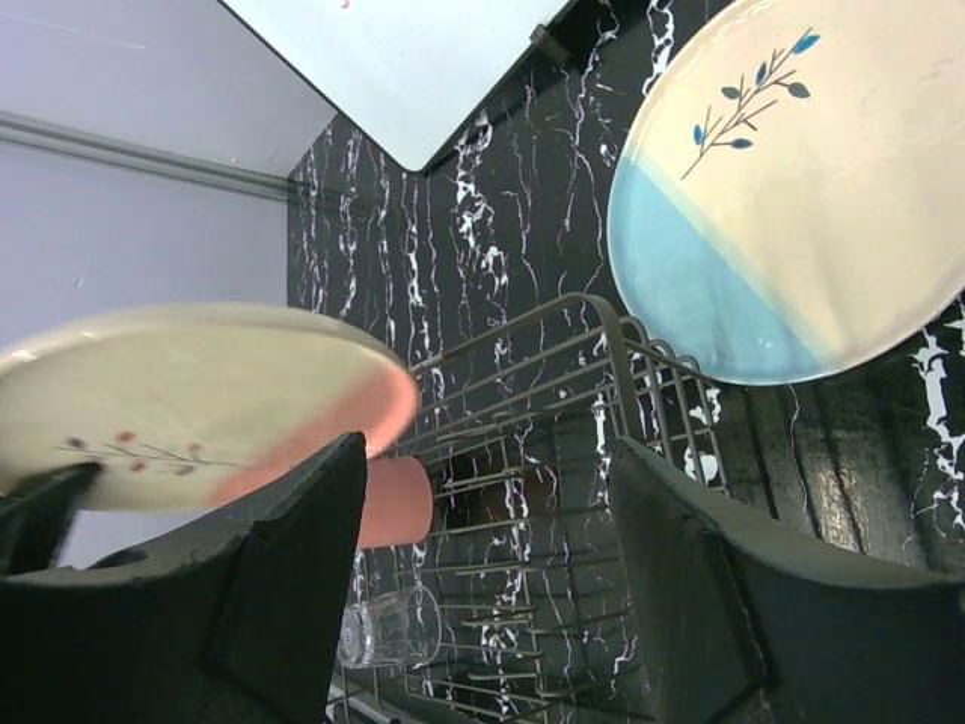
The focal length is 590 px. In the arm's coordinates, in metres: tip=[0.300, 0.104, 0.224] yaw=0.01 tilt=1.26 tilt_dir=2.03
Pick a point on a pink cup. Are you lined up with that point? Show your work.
Pink cup: pixel (397, 513)
Going straight down, the gripper lands at: (849, 450)
Gap right in the image: about -0.330 m
Gap up in the image: about -0.043 m
Image right, in the arm's axes = (cos(yaw), sin(yaw)) = (cos(0.01), sin(0.01)) = (1.000, 0.010)
Image up, in the arm's axes = (-sin(yaw), cos(yaw)) = (-0.010, 1.000)
Move = gap right * image right + gap up * image up = -0.330 * (1.000, 0.010) + (-0.043) * (-0.010, 1.000) = (-0.330, -0.046) m
Target = tip + move = (0.300, 0.104) + (-0.330, -0.046) = (-0.030, 0.058) m
Distance to move = sqrt((-0.330)^2 + (-0.046)^2) = 0.333 m
Lined up (within 0.02 m)? 0.333 >= 0.02, so no
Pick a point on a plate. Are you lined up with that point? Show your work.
Plate: pixel (786, 222)
Going straight down, the gripper lands at: (849, 450)
Gap right in the image: about -0.008 m
Gap up in the image: about 0.109 m
Image right, in the arm's axes = (cos(yaw), sin(yaw)) = (cos(0.01), sin(0.01)) = (1.000, 0.010)
Image up, in the arm's axes = (-sin(yaw), cos(yaw)) = (-0.010, 1.000)
Move = gap right * image right + gap up * image up = -0.008 * (1.000, 0.010) + 0.109 * (-0.010, 1.000) = (-0.009, 0.109) m
Target = tip + move = (0.300, 0.104) + (-0.009, 0.109) = (0.291, 0.213) m
Distance to move = sqrt((-0.009)^2 + 0.109^2) = 0.109 m
Lined up (within 0.02 m)? 0.109 >= 0.02, so no
